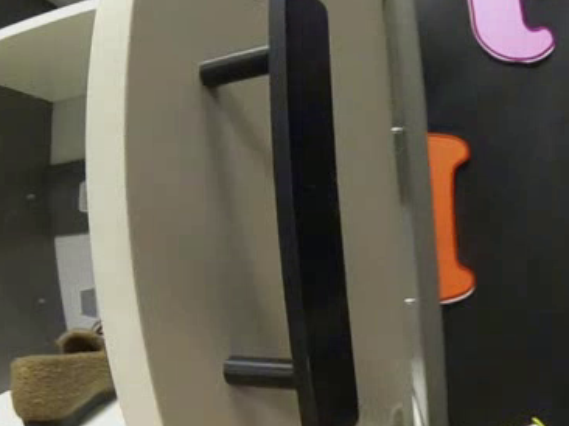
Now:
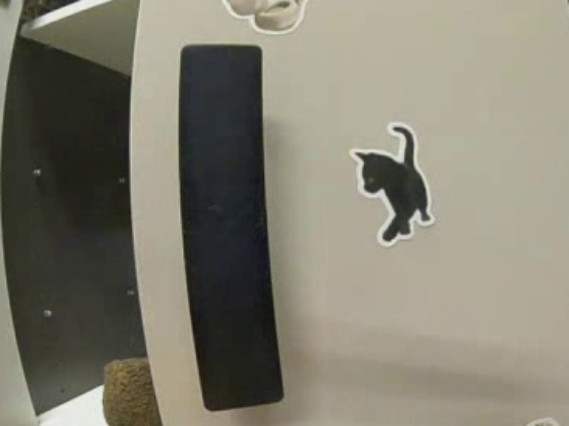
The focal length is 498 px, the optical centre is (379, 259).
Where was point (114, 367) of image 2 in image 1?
[18, 364]
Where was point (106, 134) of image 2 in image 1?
[13, 153]
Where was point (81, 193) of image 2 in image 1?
out of view
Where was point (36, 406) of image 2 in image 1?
out of view
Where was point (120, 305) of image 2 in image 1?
[27, 310]
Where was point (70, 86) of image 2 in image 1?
out of view
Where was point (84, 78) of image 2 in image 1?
out of view
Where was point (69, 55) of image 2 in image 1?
out of view
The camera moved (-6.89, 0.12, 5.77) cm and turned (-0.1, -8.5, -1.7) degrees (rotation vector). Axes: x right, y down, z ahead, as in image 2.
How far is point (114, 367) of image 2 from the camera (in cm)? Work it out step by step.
Match in image 1: (18, 364)
Lens distortion: too large to triangulate
Depth by eye ~ 37.8 cm
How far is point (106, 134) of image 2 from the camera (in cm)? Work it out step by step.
Match in image 1: (13, 153)
Lens distortion: too large to triangulate
Depth by eye ~ 58.9 cm
